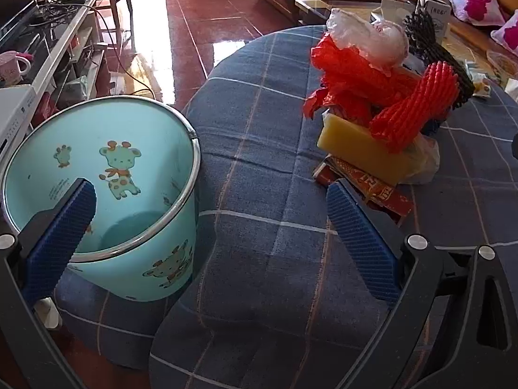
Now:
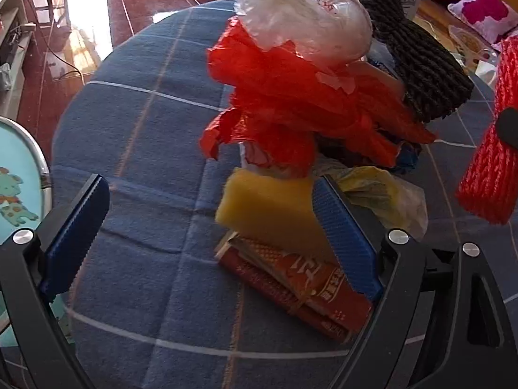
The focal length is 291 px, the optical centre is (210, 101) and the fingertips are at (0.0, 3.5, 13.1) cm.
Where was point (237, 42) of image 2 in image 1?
[327, 44]
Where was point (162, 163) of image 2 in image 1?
[274, 126]
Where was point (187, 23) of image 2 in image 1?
[276, 43]
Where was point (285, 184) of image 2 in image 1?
[357, 126]
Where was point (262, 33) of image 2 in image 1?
[339, 39]
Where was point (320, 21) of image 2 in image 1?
[372, 37]
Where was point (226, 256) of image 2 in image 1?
[320, 174]
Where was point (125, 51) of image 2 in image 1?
[234, 59]
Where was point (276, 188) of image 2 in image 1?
[351, 125]
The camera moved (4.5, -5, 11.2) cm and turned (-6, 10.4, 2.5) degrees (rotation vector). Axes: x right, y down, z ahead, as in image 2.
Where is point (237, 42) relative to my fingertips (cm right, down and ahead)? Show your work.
Same point in image 1: (327, 44)
Lens distortion: too large to triangulate
Depth ≈ 15.6 cm
Right of the camera = (x − centre x) × depth ÷ focal length = (237 − 210) × 15.6 ÷ 291 = 1.4 cm
Down from the camera = (y − centre y) × depth ÷ focal length = (42 − 101) × 15.6 ÷ 291 = -3.2 cm
From the fingertips = (right, down, depth) − fingertips = (1.4, -3.2, 15.6) − (0.0, 3.5, 13.1) = (1.4, -6.7, 2.5) cm
Would the fingertips close on that exact spot? no
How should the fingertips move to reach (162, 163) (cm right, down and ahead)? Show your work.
Same point in image 1: (274, 126)
Lens distortion: small
With the camera's turn undone = (274, 126) rotated by (6, -10.4, -2.5) degrees = (220, 94)
Shift in y = 94 − 163 = -69 px
Pixels from centre = 94 − 101 = -7 px
Depth = (focal length × move down − pixels from centre × move ahead) ÷ shift = (291 × (-5) − (-7) × 11.2) ÷ (-69) = (-1455 − (-78.4)) ÷ (-69) = -1376.6 ÷ (-69) = 20.0 cm
Right of the camera ≈ -3.4 cm
Down from the camera ≈ 4.4 cm
From the fingertips = (right, down, depth) − fingertips = (-3.4, 4.4, 20.0) − (0.0, 3.5, 13.1) = (-3.4, 0.9, 6.9) cm
Would the fingertips close on that exact spot? no
